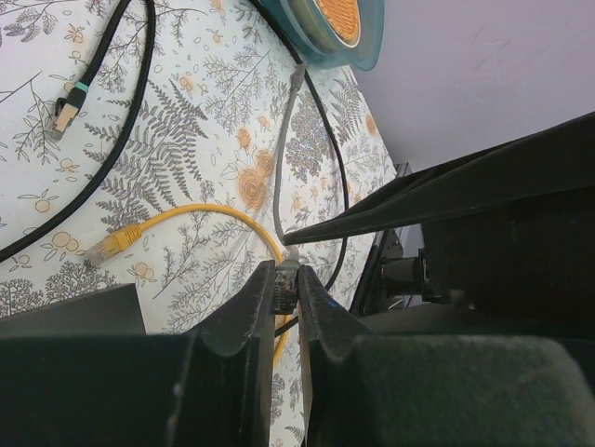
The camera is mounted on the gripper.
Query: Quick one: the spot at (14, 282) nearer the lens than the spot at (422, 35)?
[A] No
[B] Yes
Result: [B] Yes
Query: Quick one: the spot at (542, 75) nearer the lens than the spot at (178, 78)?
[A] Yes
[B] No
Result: [B] No
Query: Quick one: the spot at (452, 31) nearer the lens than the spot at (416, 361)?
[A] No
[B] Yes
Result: [A] No
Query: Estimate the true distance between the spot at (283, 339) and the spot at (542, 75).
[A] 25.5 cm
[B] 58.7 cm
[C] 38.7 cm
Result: [B] 58.7 cm
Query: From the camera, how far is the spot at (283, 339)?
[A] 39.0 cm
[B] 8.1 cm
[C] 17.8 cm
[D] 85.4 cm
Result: [A] 39.0 cm
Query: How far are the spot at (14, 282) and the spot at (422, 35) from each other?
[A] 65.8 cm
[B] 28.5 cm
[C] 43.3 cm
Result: [A] 65.8 cm
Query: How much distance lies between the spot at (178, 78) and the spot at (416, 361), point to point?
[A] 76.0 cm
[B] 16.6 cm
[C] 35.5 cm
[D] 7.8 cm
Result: [C] 35.5 cm
